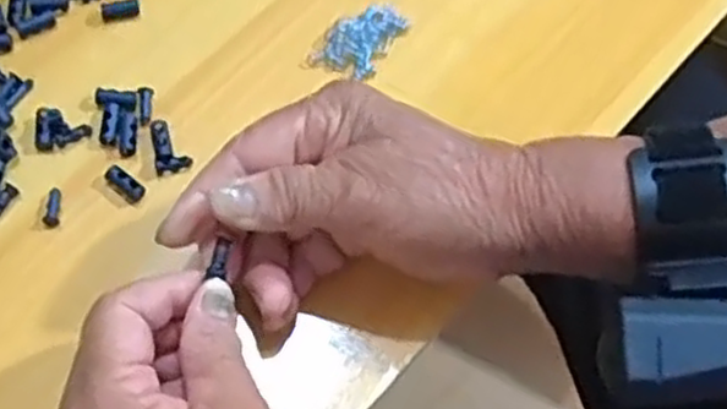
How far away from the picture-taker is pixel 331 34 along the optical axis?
17.01 inches

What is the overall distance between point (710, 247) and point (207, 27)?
0.243 m

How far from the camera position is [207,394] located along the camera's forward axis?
296 mm

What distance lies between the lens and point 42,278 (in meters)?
0.367

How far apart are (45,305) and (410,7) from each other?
8.79 inches

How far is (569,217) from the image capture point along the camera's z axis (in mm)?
324

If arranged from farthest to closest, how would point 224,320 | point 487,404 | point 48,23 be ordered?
1. point 487,404
2. point 48,23
3. point 224,320

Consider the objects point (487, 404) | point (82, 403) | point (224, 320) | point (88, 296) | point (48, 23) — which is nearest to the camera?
point (82, 403)

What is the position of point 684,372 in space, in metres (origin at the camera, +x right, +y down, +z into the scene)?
(0.106, 0.056, 0.311)

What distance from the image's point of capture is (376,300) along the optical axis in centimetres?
37.1

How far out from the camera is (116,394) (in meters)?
0.287

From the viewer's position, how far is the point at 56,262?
1.215 ft

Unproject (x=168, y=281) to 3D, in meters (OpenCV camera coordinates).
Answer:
(-0.072, 0.028, 0.326)

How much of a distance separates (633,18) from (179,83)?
0.219 meters

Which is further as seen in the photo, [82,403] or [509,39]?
[509,39]

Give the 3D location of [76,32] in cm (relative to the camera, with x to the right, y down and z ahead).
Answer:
(-13.7, -8.2, 42.0)

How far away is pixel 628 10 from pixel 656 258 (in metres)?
0.171

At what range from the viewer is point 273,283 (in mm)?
341

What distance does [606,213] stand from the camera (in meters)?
0.322

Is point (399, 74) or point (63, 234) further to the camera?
point (399, 74)

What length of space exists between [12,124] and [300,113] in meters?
0.146

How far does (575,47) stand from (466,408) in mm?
496

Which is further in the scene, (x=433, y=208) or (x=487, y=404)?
(x=487, y=404)
